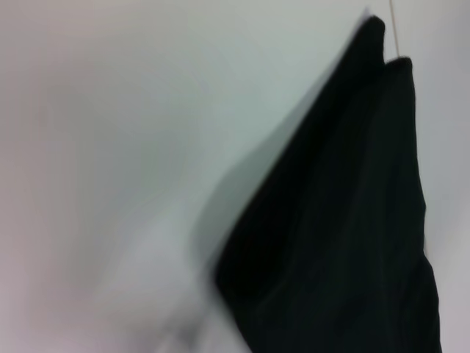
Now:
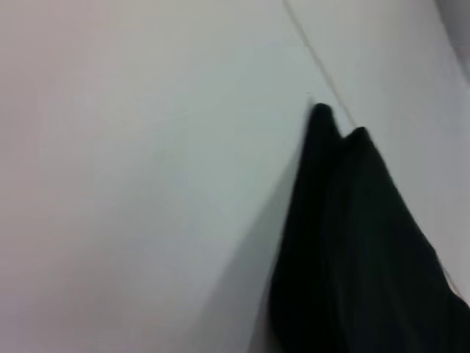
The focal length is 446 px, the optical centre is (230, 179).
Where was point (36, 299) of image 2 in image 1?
[58, 78]
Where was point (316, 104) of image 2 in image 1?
[370, 16]
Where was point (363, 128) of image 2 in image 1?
[406, 59]
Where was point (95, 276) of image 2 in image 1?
[118, 85]
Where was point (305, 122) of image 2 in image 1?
[355, 32]
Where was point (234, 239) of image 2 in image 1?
[252, 114]
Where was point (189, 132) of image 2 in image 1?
out of view
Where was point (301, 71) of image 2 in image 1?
out of view
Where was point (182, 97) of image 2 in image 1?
out of view
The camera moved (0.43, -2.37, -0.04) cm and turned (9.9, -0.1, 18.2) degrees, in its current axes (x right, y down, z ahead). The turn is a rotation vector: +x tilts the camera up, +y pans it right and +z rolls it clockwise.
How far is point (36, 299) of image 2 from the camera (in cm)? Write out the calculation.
Same point in image 1: (58, 78)
Lens distortion: small
Without the rotation = (58, 78) rotated by (-9.9, 0.1, -18.2) degrees = (51, 213)
Shift in y = 213 − 299 = -86 px
Pixels from centre = 213 − 179 = 34 px
Depth = (focal length × move down − pixels from centre × move ahead) ÷ shift = (446 × (-2.37) − 34 × (-0.04)) ÷ (-86) = (-1057.02 − (-1.36)) ÷ (-86) = -1055.66 ÷ (-86) = 12.3 cm
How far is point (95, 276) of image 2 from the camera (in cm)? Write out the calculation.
Same point in image 1: (118, 85)
Lens distortion: small
Without the rotation = (118, 85) rotated by (-9.9, 0.1, -18.2) degrees = (109, 201)
Shift in y = 201 − 276 = -75 px
Pixels from centre = 201 − 179 = 22 px
Depth = (focal length × move down − pixels from centre × move ahead) ÷ shift = (446 × (-2.37) − 22 × (-0.04)) ÷ (-75) = (-1057.02 − (-0.88)) ÷ (-75) = -1056.14 ÷ (-75) = 14.1 cm
